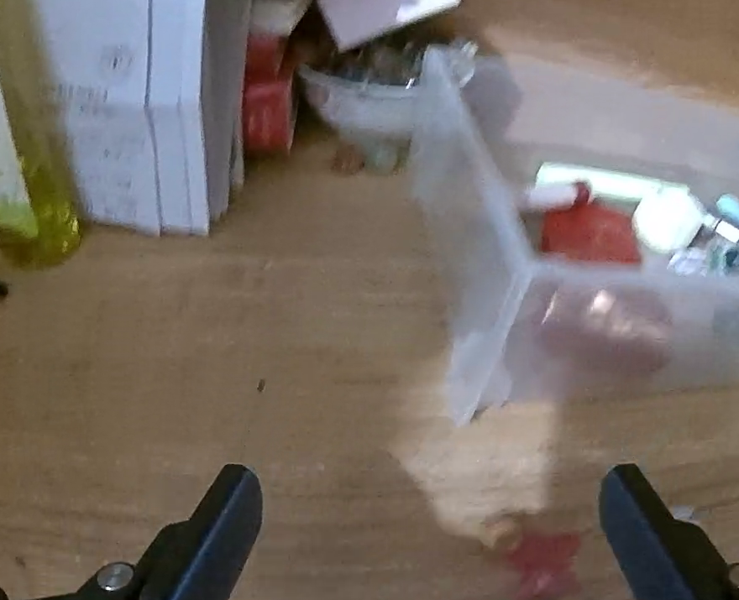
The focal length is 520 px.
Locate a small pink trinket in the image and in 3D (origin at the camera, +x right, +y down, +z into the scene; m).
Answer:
[546,562], at (0.056, 0.086, 0.146)

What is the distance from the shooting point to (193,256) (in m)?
0.234

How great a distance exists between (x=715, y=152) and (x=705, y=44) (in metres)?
0.125

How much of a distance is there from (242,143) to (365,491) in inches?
7.34

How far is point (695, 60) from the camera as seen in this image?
1.070 feet

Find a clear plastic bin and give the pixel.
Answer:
(483, 264)

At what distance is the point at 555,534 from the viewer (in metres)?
0.152

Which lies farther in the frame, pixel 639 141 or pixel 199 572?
pixel 639 141

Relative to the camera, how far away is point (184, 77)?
18.3cm

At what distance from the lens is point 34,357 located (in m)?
0.188

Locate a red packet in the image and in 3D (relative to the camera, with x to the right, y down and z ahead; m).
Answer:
(588, 235), at (0.112, -0.035, 0.249)

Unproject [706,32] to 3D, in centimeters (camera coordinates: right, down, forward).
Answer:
(25.9, -22.3, 30.7)

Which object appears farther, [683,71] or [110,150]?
[683,71]

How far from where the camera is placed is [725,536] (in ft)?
0.487

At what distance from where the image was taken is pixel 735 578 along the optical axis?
5.9 centimetres

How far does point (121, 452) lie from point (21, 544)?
2.10 inches

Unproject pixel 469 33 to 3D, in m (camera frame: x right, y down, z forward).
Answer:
(0.065, -0.190, 0.326)

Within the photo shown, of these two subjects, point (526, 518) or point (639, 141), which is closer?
point (526, 518)

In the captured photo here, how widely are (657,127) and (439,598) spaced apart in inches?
10.91

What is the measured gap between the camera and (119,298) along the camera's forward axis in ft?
0.702
